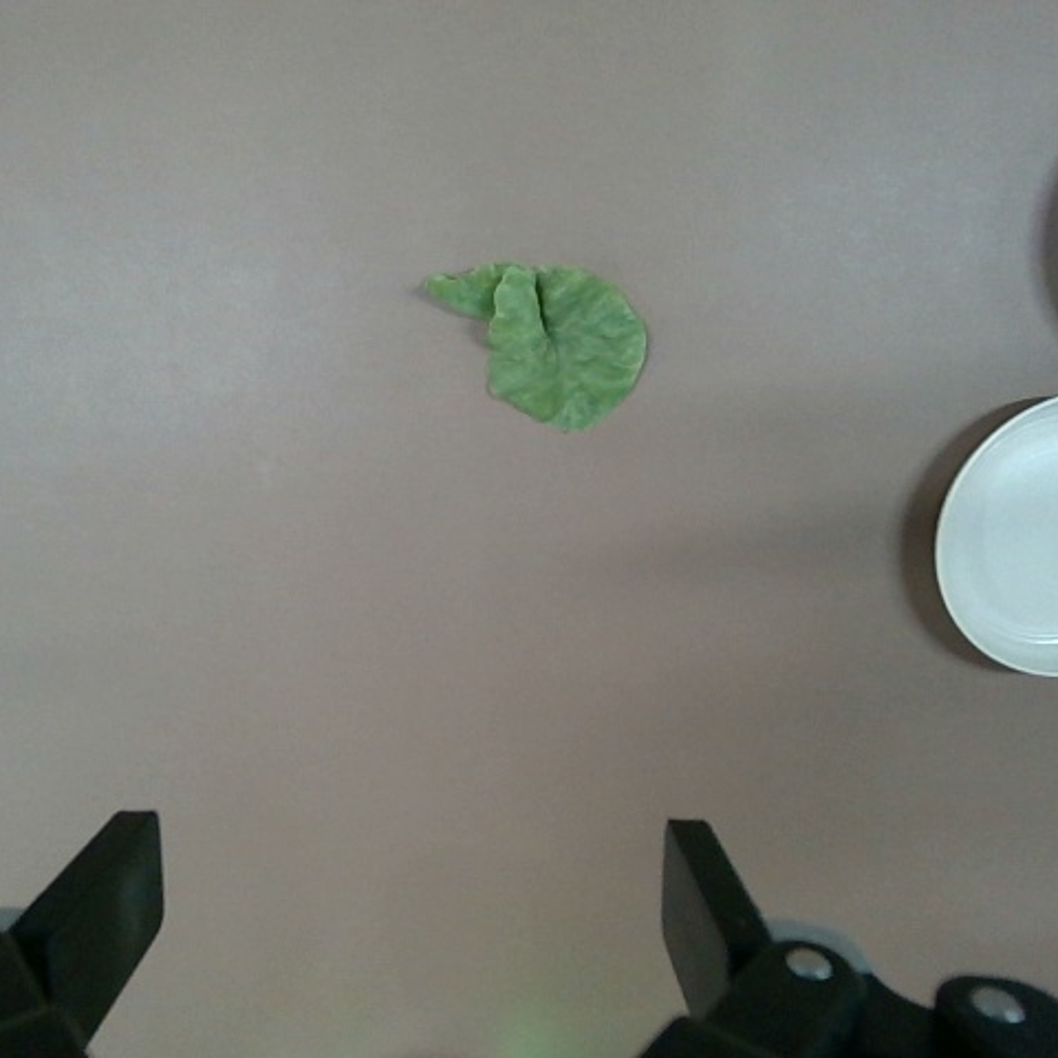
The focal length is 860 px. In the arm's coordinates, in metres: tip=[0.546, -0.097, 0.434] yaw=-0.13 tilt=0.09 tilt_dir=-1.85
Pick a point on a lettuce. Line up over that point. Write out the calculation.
Lettuce: at (549, 344)
Where the gripper would land: (460, 518)
Error right in the image ≈ 0.062 m
Error up in the image ≈ 0.117 m
Image right, in the arm's axes = (cos(yaw), sin(yaw)) = (cos(-0.13), sin(-0.13)) = (0.992, -0.130)
Image up, in the arm's axes = (-sin(yaw), cos(yaw)) = (0.130, 0.992)
Move = error right × image right + error up × image up = 0.062 × (0.992, -0.130) + 0.117 × (0.130, 0.992) = (0.077, 0.108) m
Goal = tip + move = (0.546, -0.097) + (0.077, 0.108) = (0.623, 0.011) m
Length of the move = √(0.077² + 0.108²) = 0.133 m
Lined up already (within 0.02 m)? 0.133 ≥ 0.02, so no
